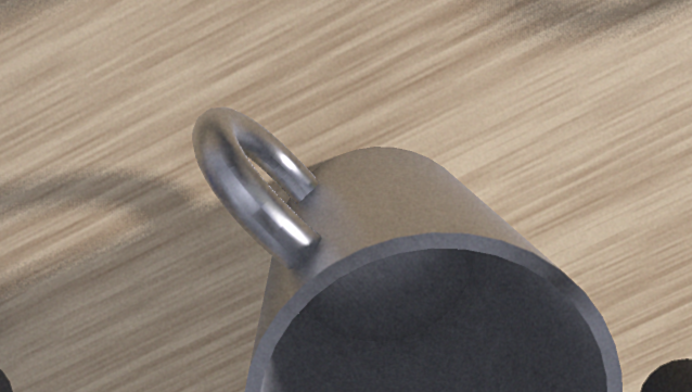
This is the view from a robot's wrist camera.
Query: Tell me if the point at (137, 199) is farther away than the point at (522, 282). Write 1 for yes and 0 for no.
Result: 1
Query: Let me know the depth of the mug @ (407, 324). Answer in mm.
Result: approximately 230 millimeters
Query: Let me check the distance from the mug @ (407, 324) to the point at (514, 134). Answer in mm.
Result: approximately 78 millimeters
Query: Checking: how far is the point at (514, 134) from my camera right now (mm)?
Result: approximately 220 millimeters
